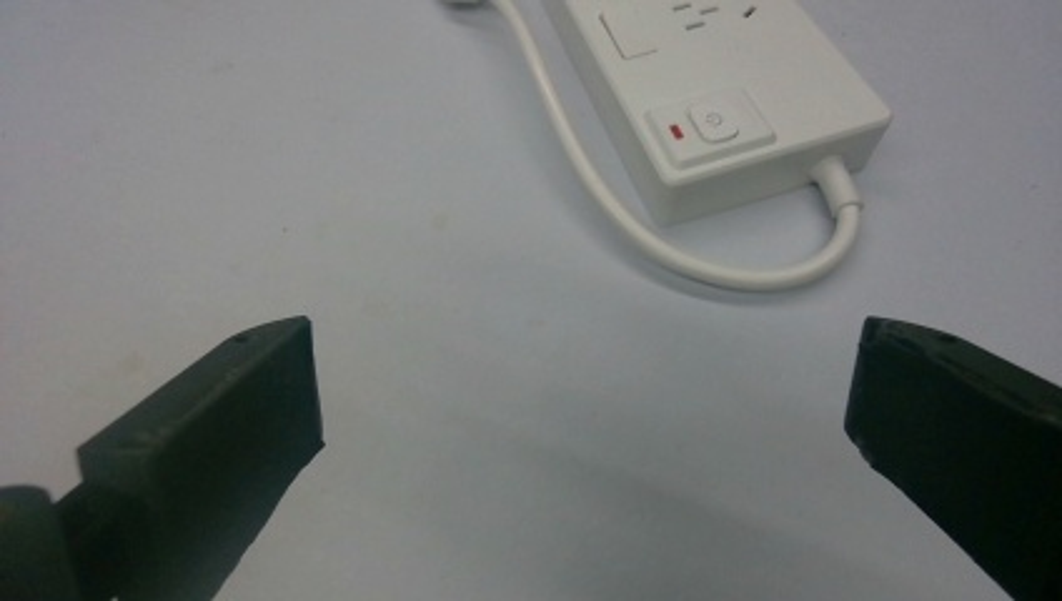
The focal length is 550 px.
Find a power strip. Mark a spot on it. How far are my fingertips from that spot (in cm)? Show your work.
Where the fingertips would meet: pixel (573, 331), depth ≈ 11.2 cm
Power strip: pixel (732, 96), depth ≈ 19.4 cm
Ahead = object depth − fingertip depth = 19.4 − 11.2 = 8.2 cm
Right of the fingertips ≈ 6.4 cm
Down from the fingertips ≈ -7.9 cm
Straight-line distance = √(ahead² + right² + down²) = √(8.2² + 6.4² + (-7.9)²) = 13.1 cm
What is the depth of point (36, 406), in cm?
18.6
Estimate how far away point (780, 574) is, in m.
0.145
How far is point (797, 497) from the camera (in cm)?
15.3
